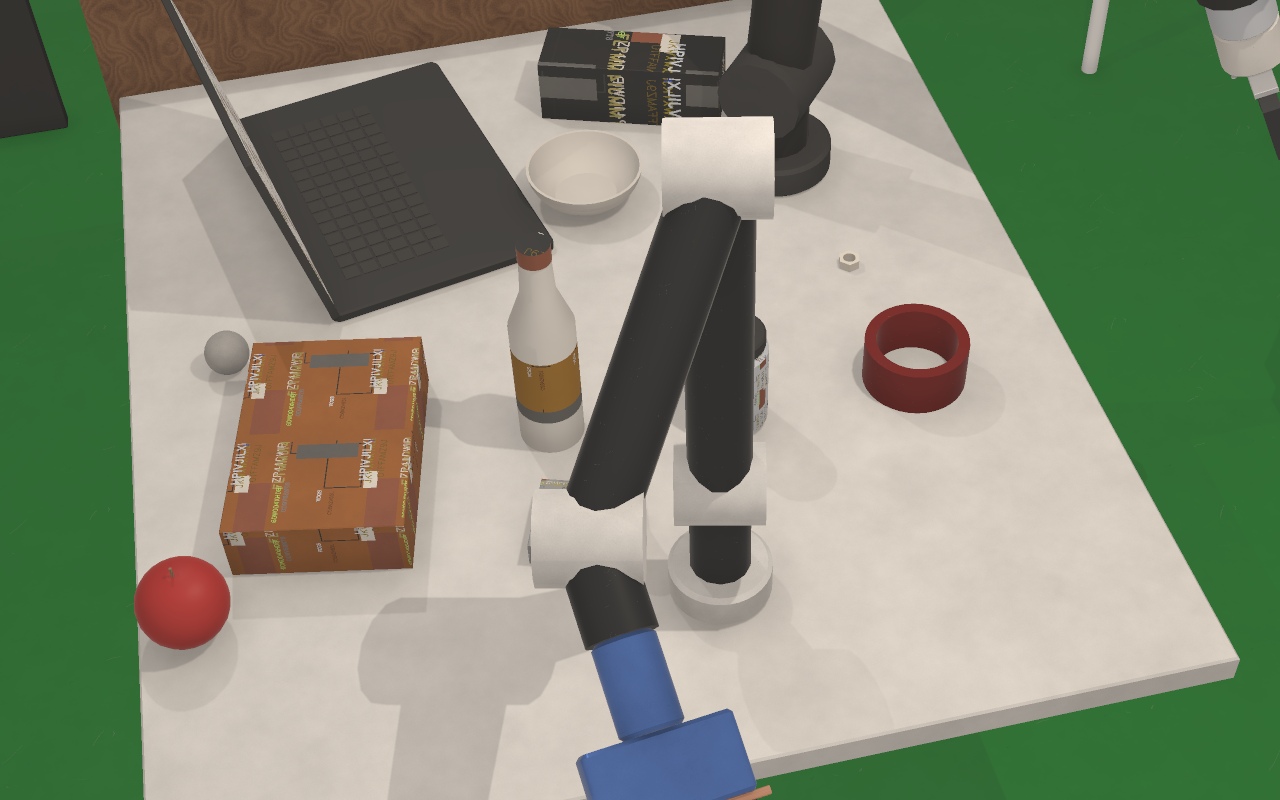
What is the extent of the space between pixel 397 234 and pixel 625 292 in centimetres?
25.0

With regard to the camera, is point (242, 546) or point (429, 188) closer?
point (242, 546)

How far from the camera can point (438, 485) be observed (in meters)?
1.64

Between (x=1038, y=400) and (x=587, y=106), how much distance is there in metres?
0.61

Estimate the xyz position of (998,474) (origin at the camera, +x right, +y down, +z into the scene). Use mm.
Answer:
(323, 67, 1626)

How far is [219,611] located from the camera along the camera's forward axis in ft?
4.91

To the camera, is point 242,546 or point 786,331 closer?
point 242,546

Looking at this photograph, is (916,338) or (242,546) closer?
(242,546)

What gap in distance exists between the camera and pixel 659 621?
152.8cm

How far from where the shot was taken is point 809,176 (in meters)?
1.89

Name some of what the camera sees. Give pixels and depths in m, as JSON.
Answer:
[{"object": "box", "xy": [629, 76], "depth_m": 1.944}]

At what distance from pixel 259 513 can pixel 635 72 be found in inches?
26.68

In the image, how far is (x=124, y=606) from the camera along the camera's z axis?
2.55m

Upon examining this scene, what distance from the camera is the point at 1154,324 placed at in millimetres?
2857

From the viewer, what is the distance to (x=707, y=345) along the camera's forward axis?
1297mm

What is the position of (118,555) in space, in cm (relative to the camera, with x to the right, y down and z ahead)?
(-75.5, 22.5, 261.1)

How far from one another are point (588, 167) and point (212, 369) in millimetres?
463

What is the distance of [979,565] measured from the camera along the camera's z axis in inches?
61.28
